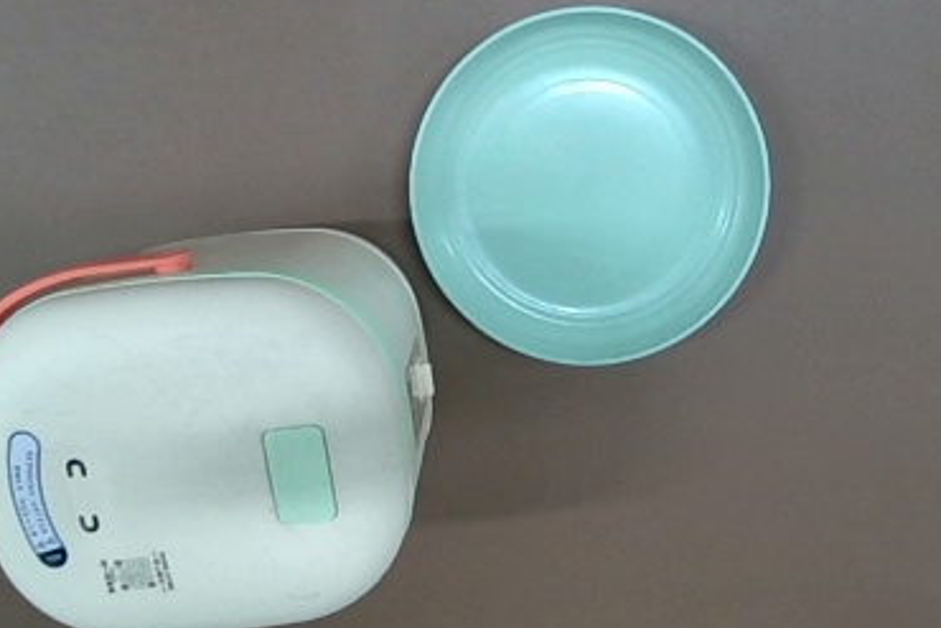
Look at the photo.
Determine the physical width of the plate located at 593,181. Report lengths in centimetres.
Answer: I'd estimate 20 centimetres.
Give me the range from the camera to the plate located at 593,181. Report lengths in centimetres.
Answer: Looks like 57 centimetres.
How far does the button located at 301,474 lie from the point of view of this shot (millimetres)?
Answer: Close to 417 millimetres.
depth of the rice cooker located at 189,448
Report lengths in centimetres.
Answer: Roughly 41 centimetres from the viewpoint.
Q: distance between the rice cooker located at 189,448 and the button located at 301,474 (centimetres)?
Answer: My estimate is 5 centimetres.
